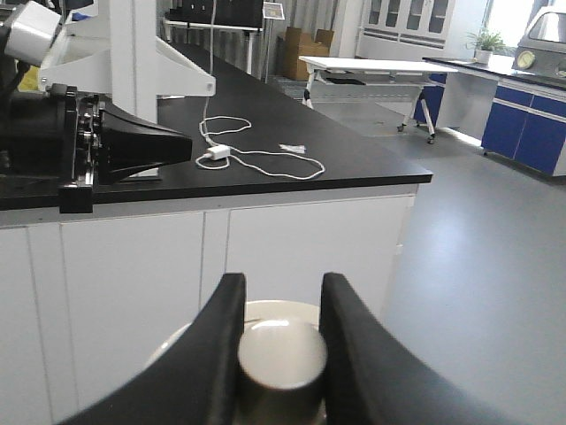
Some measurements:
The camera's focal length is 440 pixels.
So how far away from us is pixel x=525, y=293 in this picture in millimetres? Digits only.
2058

Along the viewing direction, how far away is pixel x=350, y=324 in millimetres? Digits only.
93

Pixel x=136, y=32 is it farther from camera than pixel x=361, y=214?
no

Based on this photo, what's the distance between pixel x=136, y=32 and pixel x=361, y=214 in millimetres? Digits only.
665

closer to camera: pixel x=374, y=172 or pixel x=558, y=235?
pixel x=374, y=172

Measure pixel x=374, y=172 to pixel x=350, y=324, straight line. Give it in millimetres. Digits only.
1047

